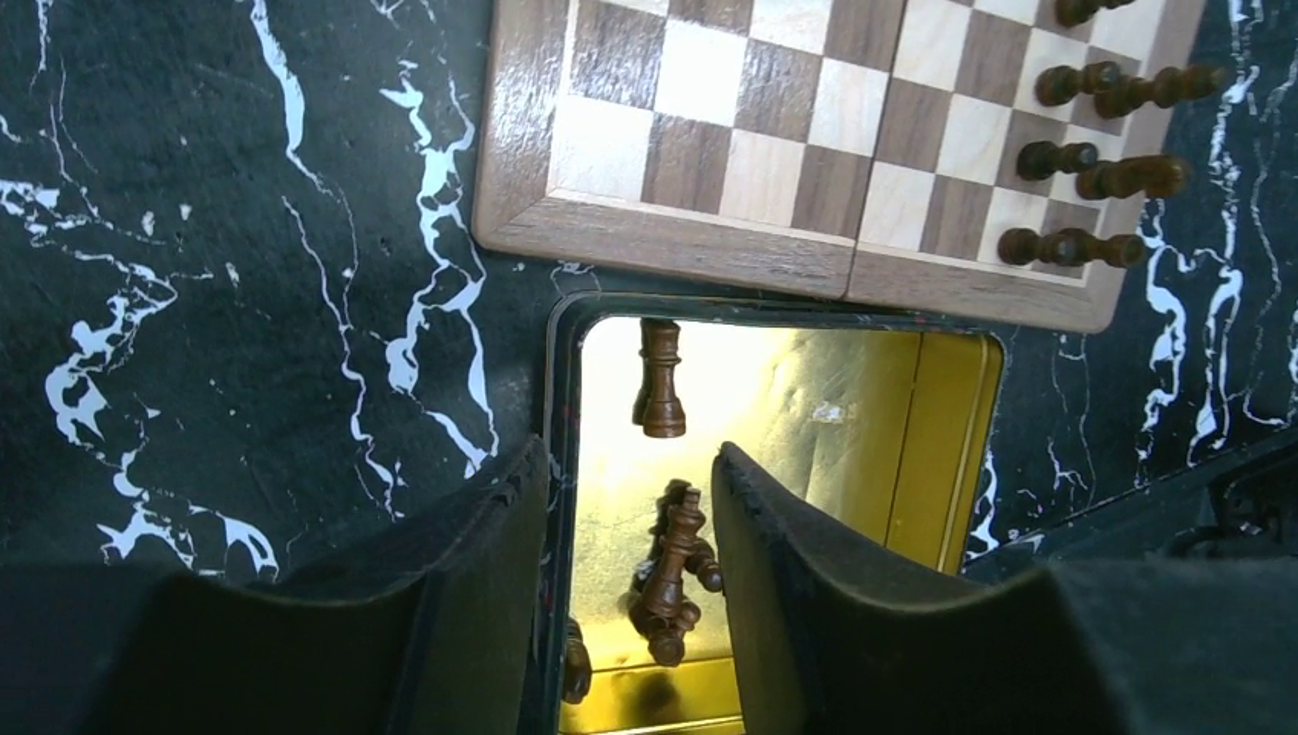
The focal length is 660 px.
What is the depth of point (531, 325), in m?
0.256
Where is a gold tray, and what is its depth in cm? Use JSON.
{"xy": [853, 406], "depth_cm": 30.0}
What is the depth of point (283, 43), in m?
0.213
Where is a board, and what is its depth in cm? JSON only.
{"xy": [764, 144], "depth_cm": 23.8}
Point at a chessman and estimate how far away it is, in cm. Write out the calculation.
Position in the image: (665, 616)
Endpoints: (653, 657), (701, 512)
Size in pixels = sqrt((701 - 653)**2 + (657 - 512)**2) = 153 px
Actual size ~ 6.4 cm
Distance from the camera = focal length * actual size / size in pixels = 660 * 6.4 / 153 = 27.6 cm
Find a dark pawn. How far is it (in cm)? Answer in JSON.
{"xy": [1047, 160], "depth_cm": 25.8}
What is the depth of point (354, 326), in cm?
23.9
